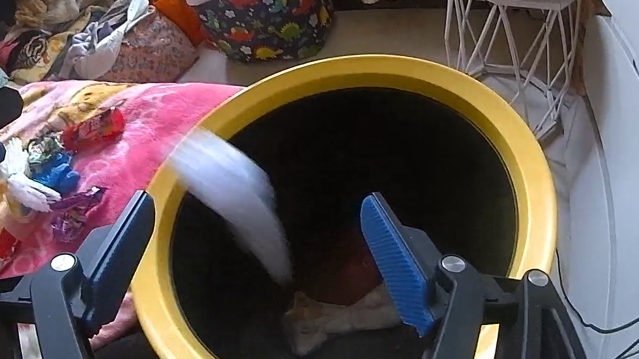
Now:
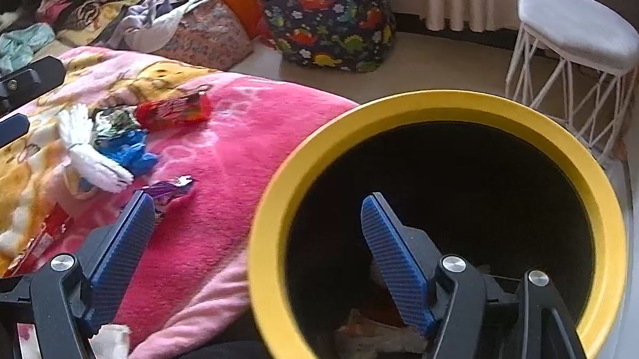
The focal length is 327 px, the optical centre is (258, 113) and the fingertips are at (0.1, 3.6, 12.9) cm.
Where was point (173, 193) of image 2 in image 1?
[88, 203]
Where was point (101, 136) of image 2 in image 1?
[33, 163]
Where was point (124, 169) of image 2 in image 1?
[51, 189]
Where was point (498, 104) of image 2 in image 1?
[406, 65]
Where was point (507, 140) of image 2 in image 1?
[419, 101]
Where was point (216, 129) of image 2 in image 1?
[128, 139]
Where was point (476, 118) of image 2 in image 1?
[378, 81]
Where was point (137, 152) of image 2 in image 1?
[62, 172]
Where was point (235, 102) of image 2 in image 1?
[144, 111]
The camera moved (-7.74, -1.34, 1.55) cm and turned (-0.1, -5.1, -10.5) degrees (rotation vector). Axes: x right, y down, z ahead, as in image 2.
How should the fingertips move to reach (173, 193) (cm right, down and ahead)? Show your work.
Same point in image 1: (88, 203)
Lens distortion: too large to triangulate
Depth by eye ≈ 27.1 cm
Right of the camera ≈ -7.4 cm
Down from the camera ≈ 7.0 cm
From the fingertips = (right, down, depth) − fingertips = (-7.4, 7.0, 27.1) − (0.1, 3.6, 12.9) = (-7.5, 3.4, 14.2) cm
Between the fingers? no
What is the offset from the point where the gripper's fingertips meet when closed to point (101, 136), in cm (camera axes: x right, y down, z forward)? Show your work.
Same point in image 1: (33, 163)
Lens distortion: too large to triangulate
Depth by eye ≈ 33.2 cm
Right of the camera ≈ -17.4 cm
Down from the camera ≈ 2.6 cm
From the fingertips = (right, down, depth) − fingertips = (-17.4, 2.6, 33.2) − (0.1, 3.6, 12.9) = (-17.5, -1.0, 20.3) cm
Between the fingers? no
